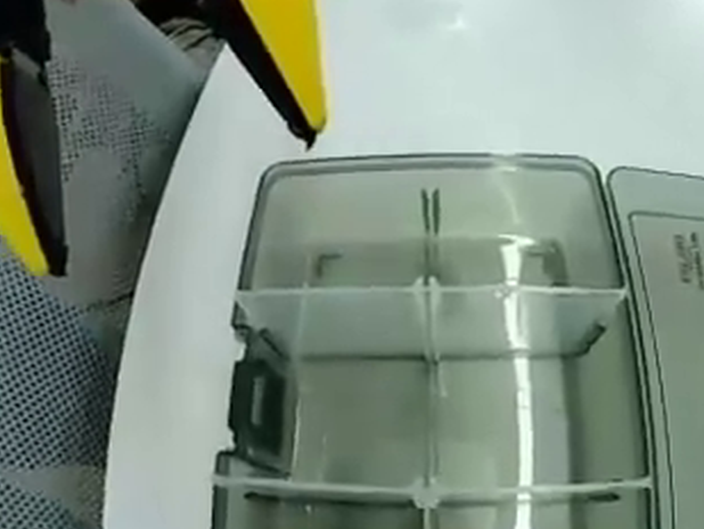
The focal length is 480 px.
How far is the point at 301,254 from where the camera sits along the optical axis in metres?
0.19

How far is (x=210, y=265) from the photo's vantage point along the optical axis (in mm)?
212

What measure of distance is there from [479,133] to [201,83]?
0.18 metres

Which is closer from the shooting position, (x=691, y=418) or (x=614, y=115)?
(x=691, y=418)

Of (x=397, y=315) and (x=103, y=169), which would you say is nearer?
(x=397, y=315)

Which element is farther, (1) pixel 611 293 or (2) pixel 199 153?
(2) pixel 199 153

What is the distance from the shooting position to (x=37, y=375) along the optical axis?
19.1 centimetres

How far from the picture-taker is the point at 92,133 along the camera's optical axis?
0.767 ft

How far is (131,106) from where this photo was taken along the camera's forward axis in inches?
9.93

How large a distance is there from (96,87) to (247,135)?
0.10 metres

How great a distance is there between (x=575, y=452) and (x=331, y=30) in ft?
0.93

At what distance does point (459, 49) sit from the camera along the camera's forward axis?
0.26 m

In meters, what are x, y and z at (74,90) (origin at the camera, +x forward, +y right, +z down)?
(0.223, -0.155, -0.103)

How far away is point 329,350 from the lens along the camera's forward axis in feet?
0.56

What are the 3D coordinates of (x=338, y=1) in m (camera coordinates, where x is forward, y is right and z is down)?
(0.317, -0.015, -0.195)

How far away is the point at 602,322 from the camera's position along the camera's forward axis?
0.439 feet

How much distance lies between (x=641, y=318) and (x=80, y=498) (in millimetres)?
249

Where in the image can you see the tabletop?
[598,26]
